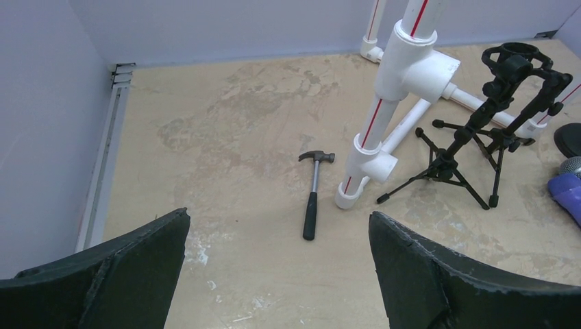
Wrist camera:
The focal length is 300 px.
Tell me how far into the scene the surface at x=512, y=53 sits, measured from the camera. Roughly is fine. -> 45cm from the camera.
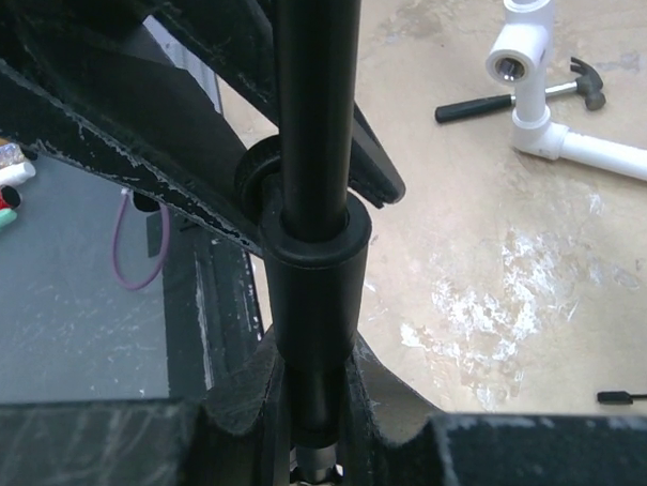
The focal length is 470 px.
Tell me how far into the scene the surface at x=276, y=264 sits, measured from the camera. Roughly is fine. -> 8cm from the camera.
